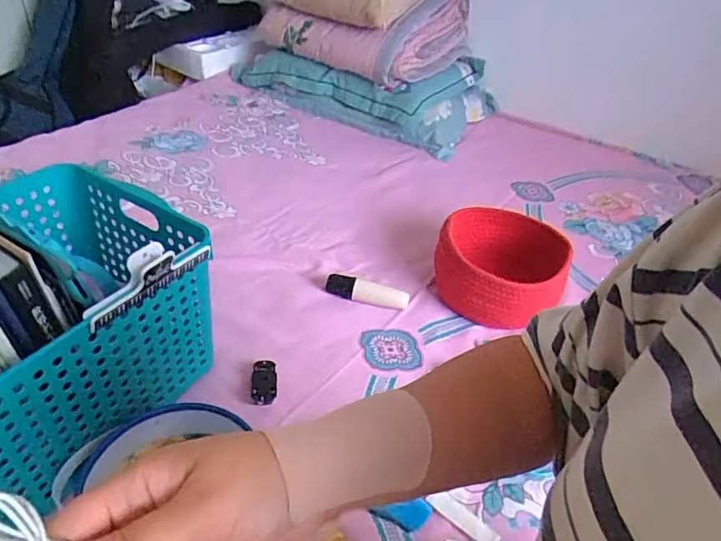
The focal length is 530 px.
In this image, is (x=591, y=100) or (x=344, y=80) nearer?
(x=344, y=80)

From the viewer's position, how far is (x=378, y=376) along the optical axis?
72.6 centimetres

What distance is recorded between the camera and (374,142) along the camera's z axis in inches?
50.70

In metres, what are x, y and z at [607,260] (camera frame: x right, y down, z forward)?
(0.458, -0.018, 0.982)

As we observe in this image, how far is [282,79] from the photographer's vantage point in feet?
4.621

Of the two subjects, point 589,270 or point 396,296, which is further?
point 589,270

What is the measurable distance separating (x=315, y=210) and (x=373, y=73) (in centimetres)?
45.5

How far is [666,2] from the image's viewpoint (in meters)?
1.535

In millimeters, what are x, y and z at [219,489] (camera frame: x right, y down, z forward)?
(-59, 92, 222)

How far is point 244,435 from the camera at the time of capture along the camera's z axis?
0.253 m

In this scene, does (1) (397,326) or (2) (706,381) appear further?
(1) (397,326)

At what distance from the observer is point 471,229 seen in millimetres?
881

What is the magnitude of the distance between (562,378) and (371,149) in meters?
0.990

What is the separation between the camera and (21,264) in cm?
47.8

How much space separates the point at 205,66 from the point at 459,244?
1092 millimetres

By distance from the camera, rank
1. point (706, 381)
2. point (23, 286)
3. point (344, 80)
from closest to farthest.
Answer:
point (706, 381), point (23, 286), point (344, 80)

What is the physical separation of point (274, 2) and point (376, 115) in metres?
0.350

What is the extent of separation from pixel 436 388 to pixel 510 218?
1.940 feet

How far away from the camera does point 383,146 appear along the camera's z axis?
1.276 meters

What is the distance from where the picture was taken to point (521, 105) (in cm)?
154.2

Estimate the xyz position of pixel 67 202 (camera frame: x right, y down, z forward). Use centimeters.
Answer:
(-38.0, -8.8, 68.7)

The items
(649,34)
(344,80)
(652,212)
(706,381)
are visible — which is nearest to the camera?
(706,381)

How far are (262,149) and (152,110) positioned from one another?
31.2 centimetres
